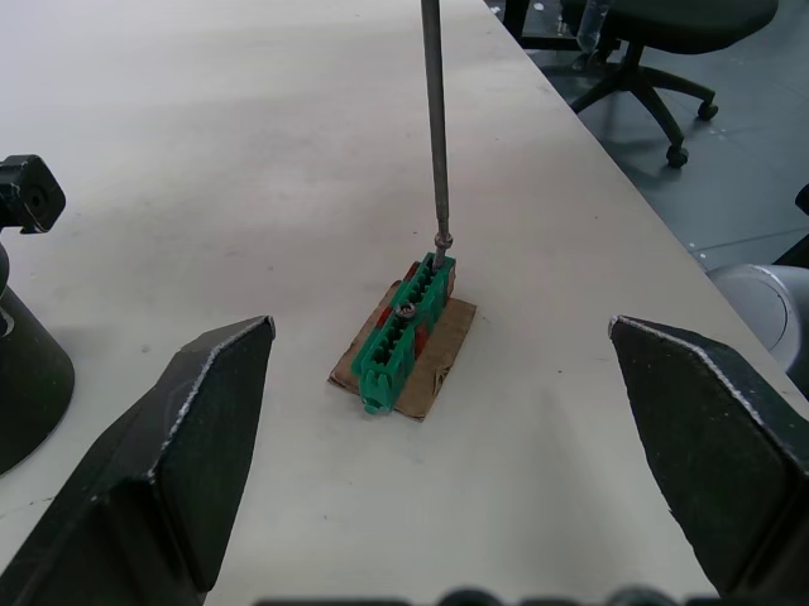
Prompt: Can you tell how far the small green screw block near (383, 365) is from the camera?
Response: That's 12.4 centimeters.

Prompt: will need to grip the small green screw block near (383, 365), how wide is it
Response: Something like 1.5 centimeters.

